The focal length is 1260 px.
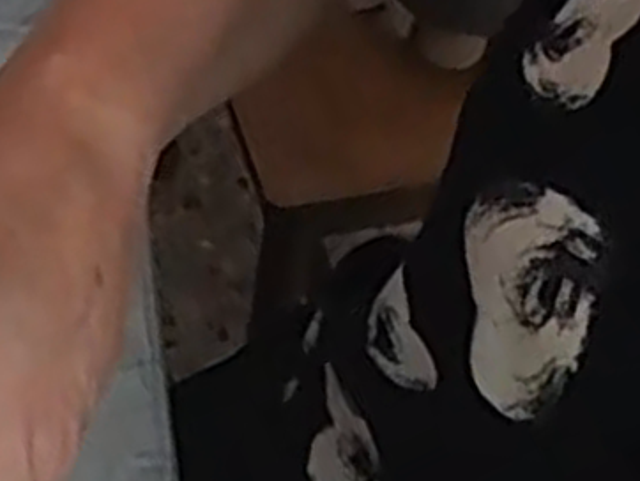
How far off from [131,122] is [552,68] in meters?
0.097

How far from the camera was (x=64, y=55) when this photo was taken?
263 mm

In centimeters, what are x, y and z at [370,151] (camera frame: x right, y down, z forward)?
(3.1, -5.6, 79.5)

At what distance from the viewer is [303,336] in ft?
1.675

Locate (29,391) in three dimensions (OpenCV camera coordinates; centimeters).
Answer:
(-5.1, 2.6, 21.7)

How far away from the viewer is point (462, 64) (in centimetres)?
86.2

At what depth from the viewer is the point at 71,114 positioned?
251 millimetres

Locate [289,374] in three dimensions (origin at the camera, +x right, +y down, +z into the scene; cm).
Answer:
(-1.3, 5.2, 50.1)

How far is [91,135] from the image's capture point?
0.249m

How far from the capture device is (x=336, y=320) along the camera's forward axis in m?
0.502

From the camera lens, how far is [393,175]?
79.5 centimetres

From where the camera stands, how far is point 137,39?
0.274 m

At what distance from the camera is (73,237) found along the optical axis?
0.762 feet
